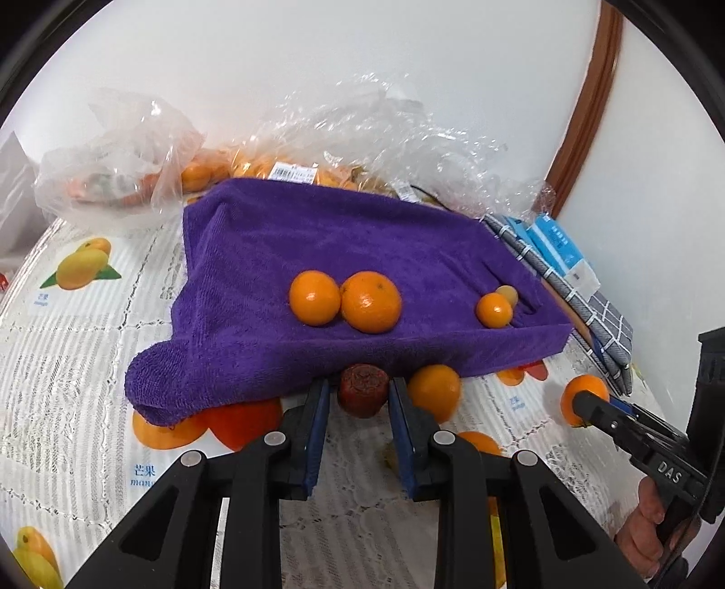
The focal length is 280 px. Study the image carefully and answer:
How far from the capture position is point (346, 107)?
0.34 meters

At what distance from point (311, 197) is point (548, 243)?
39.5cm

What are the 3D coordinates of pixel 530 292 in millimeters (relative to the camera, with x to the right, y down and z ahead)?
(193, -25, 270)

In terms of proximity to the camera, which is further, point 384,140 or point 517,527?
point 384,140

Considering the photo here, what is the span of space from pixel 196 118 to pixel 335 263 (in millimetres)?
329

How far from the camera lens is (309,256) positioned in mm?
228

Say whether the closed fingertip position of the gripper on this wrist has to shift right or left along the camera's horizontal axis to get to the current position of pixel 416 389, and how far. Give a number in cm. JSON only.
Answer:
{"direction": "right", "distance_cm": 3.1}

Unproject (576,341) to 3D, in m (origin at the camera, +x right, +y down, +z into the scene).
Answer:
(0.289, 0.037, 0.286)

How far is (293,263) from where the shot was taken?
21.4cm

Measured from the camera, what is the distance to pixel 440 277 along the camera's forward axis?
267 mm

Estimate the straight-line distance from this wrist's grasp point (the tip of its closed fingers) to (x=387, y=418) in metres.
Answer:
0.04

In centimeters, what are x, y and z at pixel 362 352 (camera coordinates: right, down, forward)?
(0.2, 1.9, 13.2)

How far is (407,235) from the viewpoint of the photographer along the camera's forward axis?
0.32 metres

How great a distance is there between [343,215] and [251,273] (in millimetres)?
154

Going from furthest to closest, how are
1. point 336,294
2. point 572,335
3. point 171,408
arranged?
point 572,335 → point 336,294 → point 171,408

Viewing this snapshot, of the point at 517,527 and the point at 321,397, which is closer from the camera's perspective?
the point at 517,527

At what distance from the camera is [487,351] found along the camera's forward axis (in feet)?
0.58

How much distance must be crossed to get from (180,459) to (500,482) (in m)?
0.09

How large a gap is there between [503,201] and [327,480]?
22.91 inches

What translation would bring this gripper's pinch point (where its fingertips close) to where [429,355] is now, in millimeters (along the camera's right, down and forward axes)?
(40, -11, 21)

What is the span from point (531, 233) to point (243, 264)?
0.50m

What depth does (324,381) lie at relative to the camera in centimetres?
11.5

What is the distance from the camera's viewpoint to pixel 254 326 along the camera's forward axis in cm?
13.6

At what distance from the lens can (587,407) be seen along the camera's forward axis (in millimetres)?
135

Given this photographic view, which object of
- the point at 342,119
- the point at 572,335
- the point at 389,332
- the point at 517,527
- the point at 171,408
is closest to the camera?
the point at 517,527

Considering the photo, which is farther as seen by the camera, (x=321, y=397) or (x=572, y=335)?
(x=572, y=335)

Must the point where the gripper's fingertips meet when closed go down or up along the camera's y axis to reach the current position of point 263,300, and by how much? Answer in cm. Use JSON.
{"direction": "up", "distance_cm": 4.3}
